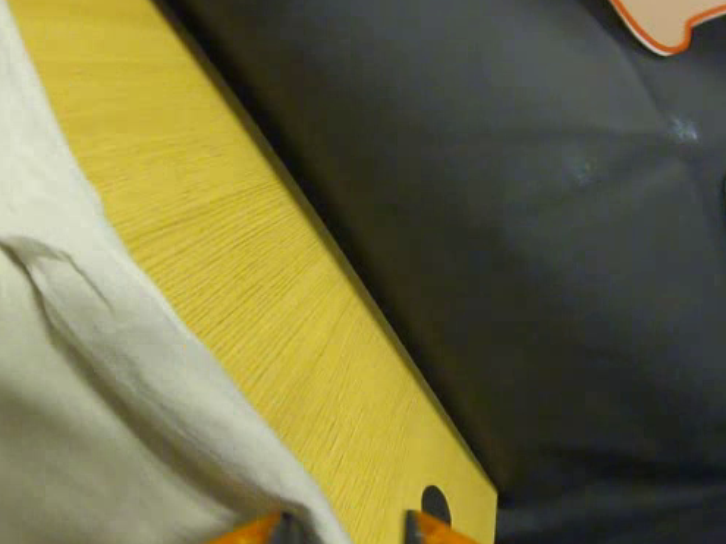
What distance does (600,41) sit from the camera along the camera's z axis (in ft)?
0.973

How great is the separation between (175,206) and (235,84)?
0.742 feet

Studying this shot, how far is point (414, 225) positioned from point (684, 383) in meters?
0.313

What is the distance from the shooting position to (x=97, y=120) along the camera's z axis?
0.786ft

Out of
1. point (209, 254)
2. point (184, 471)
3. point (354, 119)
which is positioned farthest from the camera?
point (354, 119)

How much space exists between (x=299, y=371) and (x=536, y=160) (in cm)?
25.2

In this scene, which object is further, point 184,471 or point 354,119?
point 354,119

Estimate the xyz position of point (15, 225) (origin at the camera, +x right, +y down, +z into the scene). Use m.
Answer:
(-0.127, -0.024, 0.138)

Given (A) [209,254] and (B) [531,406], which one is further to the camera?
(B) [531,406]

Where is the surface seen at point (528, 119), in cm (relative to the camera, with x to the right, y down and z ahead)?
(12.7, -13.6, 33.2)

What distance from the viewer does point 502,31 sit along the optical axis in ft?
1.029

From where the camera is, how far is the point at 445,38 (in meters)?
0.332

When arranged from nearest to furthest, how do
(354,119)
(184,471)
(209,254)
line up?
(184,471)
(209,254)
(354,119)

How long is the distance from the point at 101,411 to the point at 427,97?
341 millimetres

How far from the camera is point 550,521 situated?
497 millimetres

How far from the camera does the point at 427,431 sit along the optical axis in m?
0.405

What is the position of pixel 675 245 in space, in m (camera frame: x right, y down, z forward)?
(0.249, -0.031, 0.317)

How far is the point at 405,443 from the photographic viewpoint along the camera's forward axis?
36.0 centimetres

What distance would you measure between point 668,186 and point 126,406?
38.2cm

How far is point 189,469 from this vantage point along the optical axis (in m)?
0.141

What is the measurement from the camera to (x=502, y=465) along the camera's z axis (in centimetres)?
47.9

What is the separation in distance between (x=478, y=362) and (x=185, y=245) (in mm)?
301
